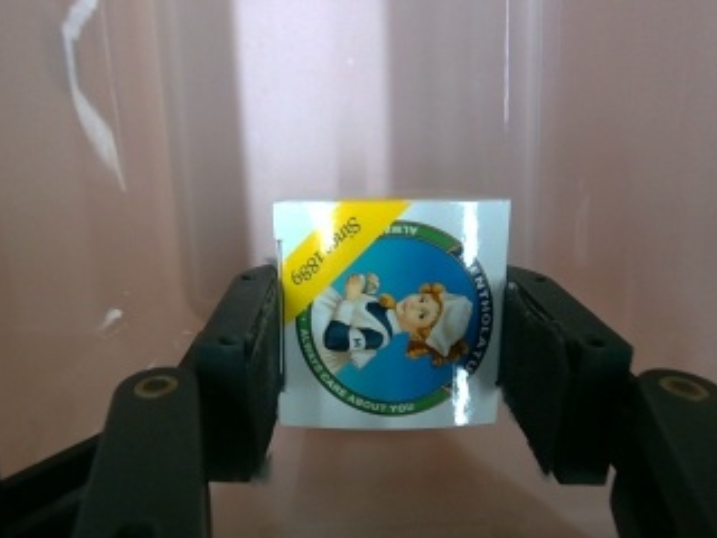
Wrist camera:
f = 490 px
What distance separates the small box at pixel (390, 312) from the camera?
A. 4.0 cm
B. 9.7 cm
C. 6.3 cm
B
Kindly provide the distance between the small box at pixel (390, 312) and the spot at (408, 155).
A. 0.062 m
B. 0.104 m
B
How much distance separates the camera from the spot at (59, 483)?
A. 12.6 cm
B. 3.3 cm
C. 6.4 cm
C
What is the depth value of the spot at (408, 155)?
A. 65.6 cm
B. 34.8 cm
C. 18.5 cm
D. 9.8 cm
C
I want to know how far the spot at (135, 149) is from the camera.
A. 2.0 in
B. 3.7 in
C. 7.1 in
C
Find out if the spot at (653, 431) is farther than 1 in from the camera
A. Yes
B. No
A
